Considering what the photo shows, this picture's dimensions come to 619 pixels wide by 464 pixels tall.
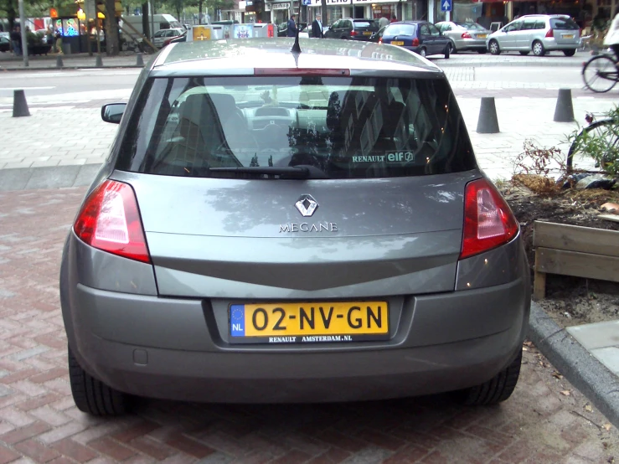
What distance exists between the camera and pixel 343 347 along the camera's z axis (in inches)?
108

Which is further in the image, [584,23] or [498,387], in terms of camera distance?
[584,23]

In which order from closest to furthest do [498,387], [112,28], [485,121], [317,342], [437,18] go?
[317,342] → [498,387] → [485,121] → [112,28] → [437,18]

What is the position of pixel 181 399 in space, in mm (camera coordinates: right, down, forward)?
(-479, 628, 2893)

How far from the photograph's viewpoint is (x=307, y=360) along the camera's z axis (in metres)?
2.74

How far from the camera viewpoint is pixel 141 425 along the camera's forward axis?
3.37 m

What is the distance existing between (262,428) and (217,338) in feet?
2.56

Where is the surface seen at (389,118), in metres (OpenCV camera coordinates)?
(0.32, -0.46, 3.14)

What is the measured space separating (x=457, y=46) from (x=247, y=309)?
33.9 m

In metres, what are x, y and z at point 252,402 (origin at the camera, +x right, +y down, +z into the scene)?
(-0.21, 0.63, 2.86)

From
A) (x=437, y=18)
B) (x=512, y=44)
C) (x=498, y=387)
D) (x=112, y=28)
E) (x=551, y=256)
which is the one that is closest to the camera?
(x=498, y=387)

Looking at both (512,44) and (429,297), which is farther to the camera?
(512,44)

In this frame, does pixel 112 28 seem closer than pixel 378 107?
No

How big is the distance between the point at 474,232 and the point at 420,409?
100 centimetres

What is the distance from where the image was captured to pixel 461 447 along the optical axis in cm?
318

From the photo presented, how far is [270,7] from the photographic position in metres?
67.6

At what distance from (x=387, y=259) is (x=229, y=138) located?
82 cm

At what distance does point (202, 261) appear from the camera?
2709 millimetres

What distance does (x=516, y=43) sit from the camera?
104ft

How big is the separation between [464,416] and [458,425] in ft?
0.30

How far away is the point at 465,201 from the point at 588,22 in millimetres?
42643

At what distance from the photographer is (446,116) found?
10.6ft

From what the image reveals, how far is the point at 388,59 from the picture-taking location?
3373 mm
